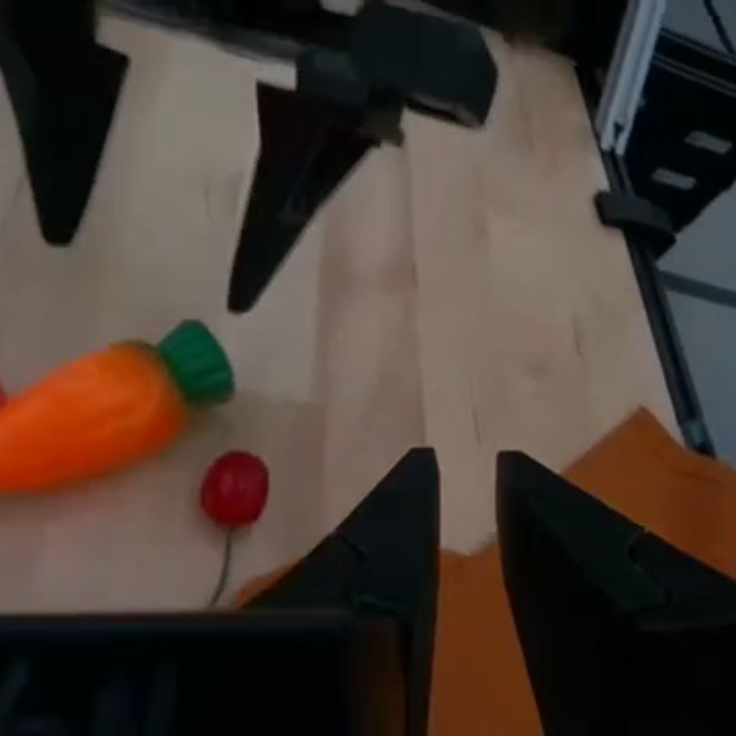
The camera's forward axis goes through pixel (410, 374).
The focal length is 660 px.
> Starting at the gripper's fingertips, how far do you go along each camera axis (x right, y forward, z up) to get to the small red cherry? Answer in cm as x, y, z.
(-7.1, 12.3, -2.1)
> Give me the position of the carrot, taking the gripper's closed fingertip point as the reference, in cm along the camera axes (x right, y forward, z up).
(-11.0, 10.3, 0.5)
